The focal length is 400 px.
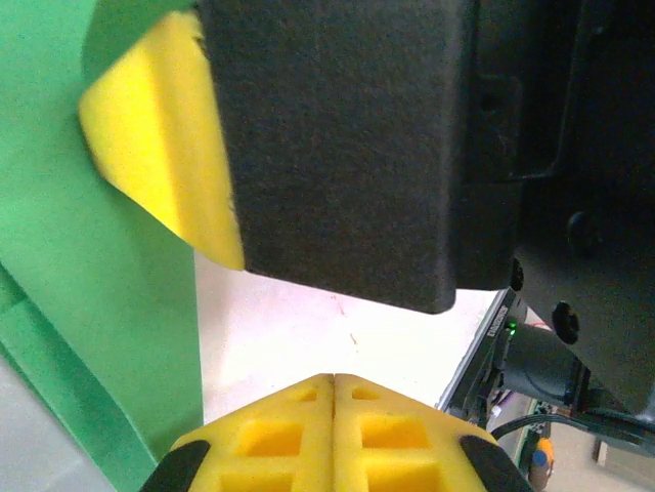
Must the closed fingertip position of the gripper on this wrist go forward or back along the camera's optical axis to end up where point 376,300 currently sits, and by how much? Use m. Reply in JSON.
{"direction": "back", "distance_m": 0.031}

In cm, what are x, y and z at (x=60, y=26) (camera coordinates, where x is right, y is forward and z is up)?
(-4.6, 6.9, 3.8)

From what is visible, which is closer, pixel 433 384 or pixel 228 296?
pixel 228 296

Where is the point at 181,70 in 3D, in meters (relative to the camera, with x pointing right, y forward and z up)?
(-0.018, 0.050, 0.022)

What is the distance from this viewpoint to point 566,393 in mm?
322

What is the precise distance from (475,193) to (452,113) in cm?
1.7

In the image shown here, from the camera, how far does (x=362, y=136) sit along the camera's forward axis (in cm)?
5.1

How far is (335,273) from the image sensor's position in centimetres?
6.1

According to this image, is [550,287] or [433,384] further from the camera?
[433,384]

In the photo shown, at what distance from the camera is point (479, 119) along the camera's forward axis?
0.057 metres

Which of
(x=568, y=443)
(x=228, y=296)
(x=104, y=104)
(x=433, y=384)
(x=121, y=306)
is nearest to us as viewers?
(x=104, y=104)

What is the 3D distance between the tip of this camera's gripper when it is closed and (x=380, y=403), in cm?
2.0

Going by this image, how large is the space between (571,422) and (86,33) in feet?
1.255

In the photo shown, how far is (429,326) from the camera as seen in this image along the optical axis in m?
0.237

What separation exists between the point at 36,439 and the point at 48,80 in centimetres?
6.7

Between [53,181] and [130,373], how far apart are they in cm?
4.4

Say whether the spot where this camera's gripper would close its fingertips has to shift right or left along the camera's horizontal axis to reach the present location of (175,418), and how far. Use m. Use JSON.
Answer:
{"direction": "left", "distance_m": 0.040}

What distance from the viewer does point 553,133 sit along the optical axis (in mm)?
58

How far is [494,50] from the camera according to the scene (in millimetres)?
55

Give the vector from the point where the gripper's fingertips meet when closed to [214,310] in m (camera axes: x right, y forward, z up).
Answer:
(-0.032, 0.013, 0.018)

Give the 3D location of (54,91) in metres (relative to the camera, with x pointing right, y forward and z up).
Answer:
(-0.048, 0.070, 0.027)

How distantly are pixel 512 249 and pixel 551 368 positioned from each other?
1.054 feet

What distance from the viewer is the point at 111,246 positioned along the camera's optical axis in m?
0.082

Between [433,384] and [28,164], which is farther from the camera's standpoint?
[433,384]

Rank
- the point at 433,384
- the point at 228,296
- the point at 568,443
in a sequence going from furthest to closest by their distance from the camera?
the point at 568,443 → the point at 433,384 → the point at 228,296

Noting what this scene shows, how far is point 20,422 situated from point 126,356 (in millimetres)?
21

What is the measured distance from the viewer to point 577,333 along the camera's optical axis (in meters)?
0.060
